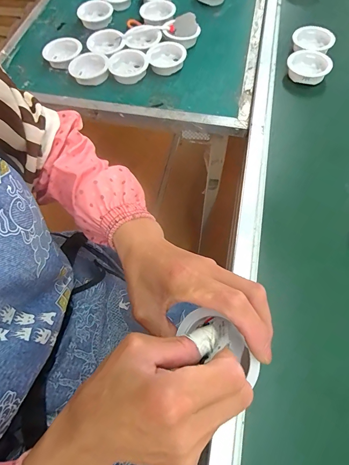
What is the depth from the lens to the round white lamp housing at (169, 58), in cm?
56.8
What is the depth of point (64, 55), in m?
0.57
